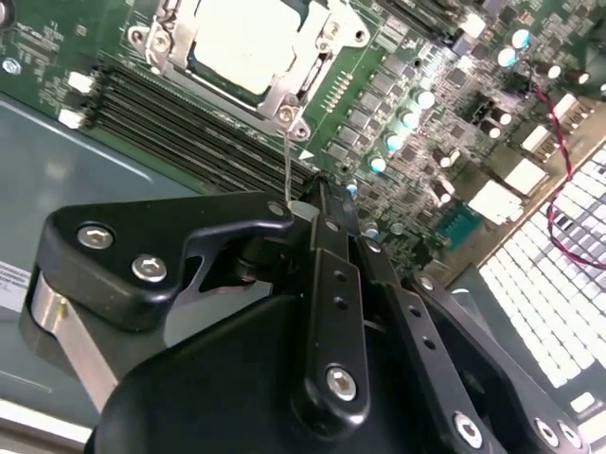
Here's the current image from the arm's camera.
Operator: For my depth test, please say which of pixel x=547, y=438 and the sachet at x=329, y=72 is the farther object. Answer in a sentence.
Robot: The camera can't see the sachet from here.
Operator: I wonder if the cpu at x=247, y=38 is further away from the camera than pixel x=309, y=274. Yes or no?
Robot: yes
Operator: Report the depth value at the thin metal socket lever at x=287, y=161. (in meters) Round it. Answer in a sentence.
Robot: The depth is 0.21 m.
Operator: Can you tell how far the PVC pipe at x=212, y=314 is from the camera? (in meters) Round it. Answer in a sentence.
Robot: This photo doesn't show any PVC pipe.
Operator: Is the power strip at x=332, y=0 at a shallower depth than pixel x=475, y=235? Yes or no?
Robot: I'd need a view that shows the power strip, and this one doesn't.
